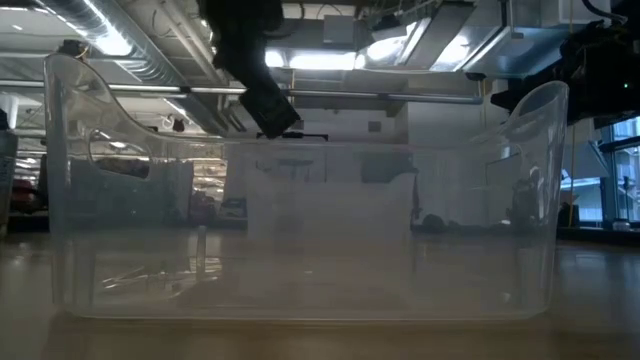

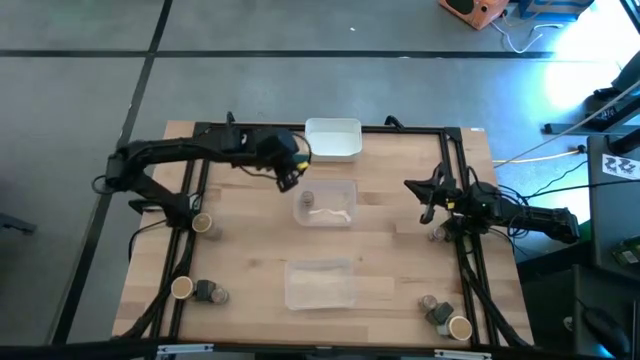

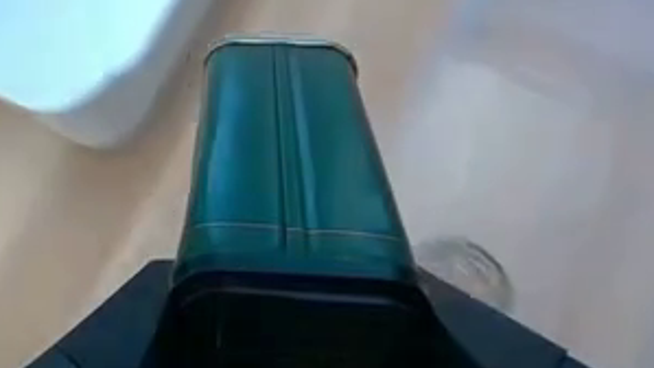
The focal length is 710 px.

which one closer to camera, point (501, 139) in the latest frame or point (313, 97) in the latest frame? Point (313, 97) in the latest frame
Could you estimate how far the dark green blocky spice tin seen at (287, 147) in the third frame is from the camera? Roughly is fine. 11 cm
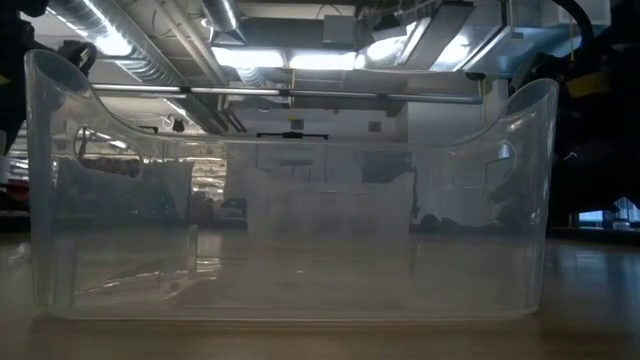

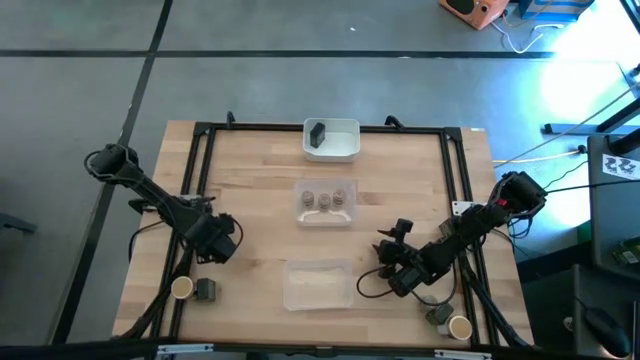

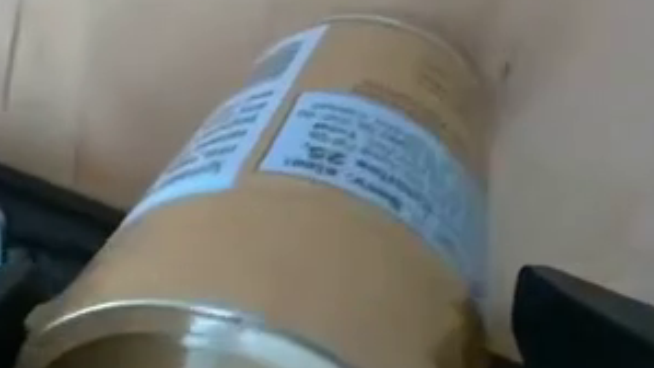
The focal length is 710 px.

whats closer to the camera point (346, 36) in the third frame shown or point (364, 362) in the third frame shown Point (364, 362) in the third frame shown
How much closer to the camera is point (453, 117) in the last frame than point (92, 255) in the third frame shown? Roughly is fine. 20 cm
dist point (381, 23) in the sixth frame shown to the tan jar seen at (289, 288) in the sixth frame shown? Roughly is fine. 10 cm
